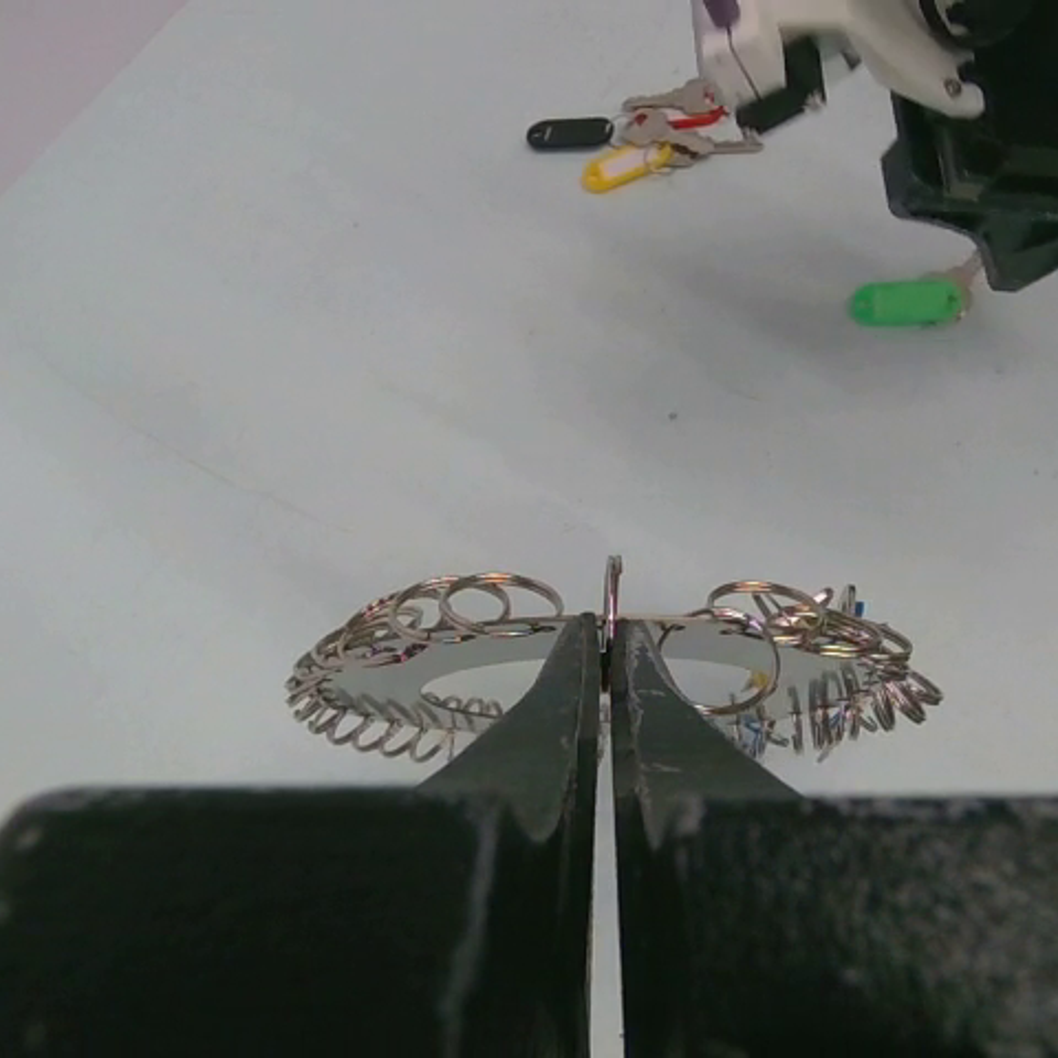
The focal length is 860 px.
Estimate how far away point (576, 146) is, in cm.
45.8
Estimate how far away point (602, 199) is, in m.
0.448
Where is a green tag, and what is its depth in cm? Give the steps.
Location: (913, 303)
Edges: (851, 305), (965, 300)
Size in pixels = √((965 - 851)² + (305 - 300)²) = 114 px
Physical size ≈ 5.0 cm
Distance from the camera = focal length × physical size / size in pixels = 860 × 5.0 / 114 = 37.7 cm
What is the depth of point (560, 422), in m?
0.406
